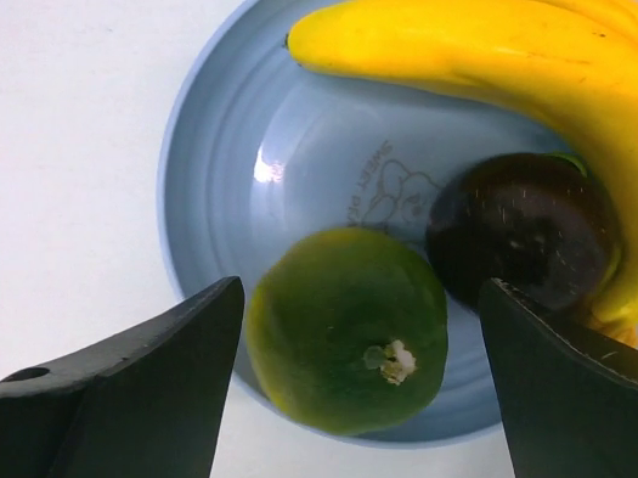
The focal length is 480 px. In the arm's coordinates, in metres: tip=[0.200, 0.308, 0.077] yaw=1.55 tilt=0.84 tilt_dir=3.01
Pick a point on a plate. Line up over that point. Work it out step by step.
Plate: pixel (231, 99)
Going straight down, the gripper lands at: (353, 280)
Offset right in the image: about -0.042 m
Offset up in the image: about 0.064 m
Image right, in the arm's axes = (cos(yaw), sin(yaw)) = (cos(1.55), sin(1.55)) = (0.021, 1.000)
Image up, in the arm's axes = (-sin(yaw), cos(yaw)) = (-1.000, 0.021)
Move = offset right * image right + offset up * image up = -0.042 * (0.021, 1.000) + 0.064 * (-1.000, 0.021) = (-0.065, -0.041) m
New position = tip + move = (0.200, 0.308) + (-0.065, -0.041) = (0.135, 0.267) m
Distance to move = sqrt((-0.065)^2 + (-0.041)^2) = 0.077 m
Lined up before moving (within 0.02 m)? 0.077 >= 0.02, so no
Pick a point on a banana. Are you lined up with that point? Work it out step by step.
Banana: pixel (553, 72)
Going straight down, the gripper lands at: (353, 280)
Offset right in the image: about 0.056 m
Offset up in the image: about 0.061 m
Image right, in the arm's axes = (cos(yaw), sin(yaw)) = (cos(1.55), sin(1.55)) = (0.021, 1.000)
Image up, in the arm's axes = (-sin(yaw), cos(yaw)) = (-1.000, 0.021)
Move = offset right * image right + offset up * image up = 0.056 * (0.021, 1.000) + 0.061 * (-1.000, 0.021) = (-0.060, 0.057) m
New position = tip + move = (0.200, 0.308) + (-0.060, 0.057) = (0.140, 0.365) m
Distance to move = sqrt((-0.060)^2 + 0.057^2) = 0.083 m
Lined up (within 0.02 m)? 0.083 >= 0.02, so no
